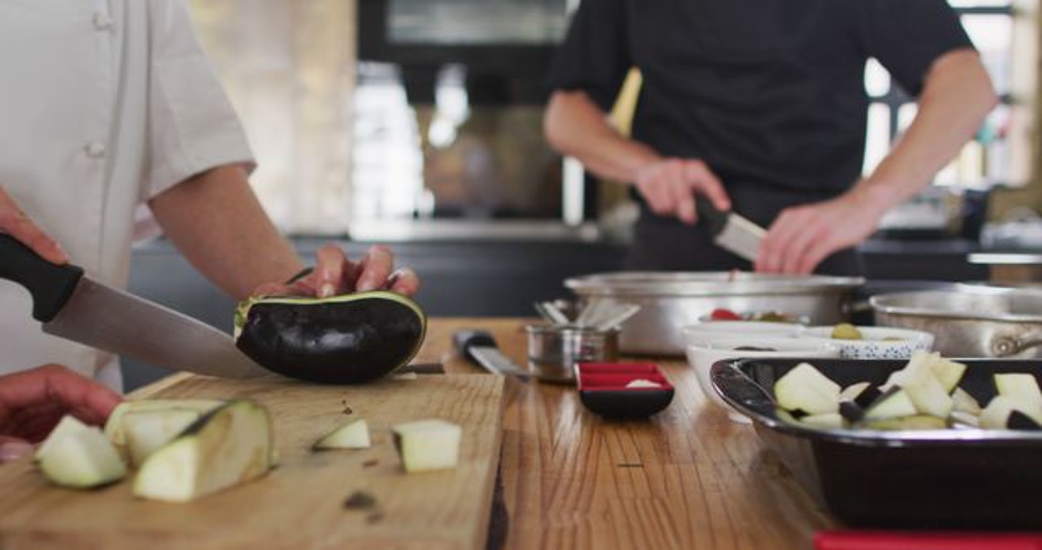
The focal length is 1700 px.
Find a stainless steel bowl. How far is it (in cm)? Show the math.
Location: (705, 298)
Endpoints: (565, 285), (862, 282)
Apparent size = √((862 − 565)² + (285 − 282)²) = 297 px
Real size ≈ 31.6 cm
Distance = focal length × real size ÷ apparent size = 1700 × 31.6 ÷ 297 = 180.9 cm
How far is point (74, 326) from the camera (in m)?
1.456
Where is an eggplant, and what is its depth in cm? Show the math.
Location: (331, 336)
Endpoints: (235, 336), (425, 332)
Apparent size = √((425 − 235)² + (336 − 332)²) = 190 px
Real size ≈ 15.5 cm
Distance = focal length × real size ÷ apparent size = 1700 × 15.5 ÷ 190 = 138.7 cm
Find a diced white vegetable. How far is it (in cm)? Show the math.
Location: (210, 454)
Endpoints: (134, 493), (271, 423)
Apparent size = √((271 − 134)² + (493 − 423)²) = 154 px
Real size ≈ 9.6 cm
Distance = focal length × real size ÷ apparent size = 1700 × 9.6 ÷ 154 = 106.0 cm
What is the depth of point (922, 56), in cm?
227.2
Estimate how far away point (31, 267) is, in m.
1.387
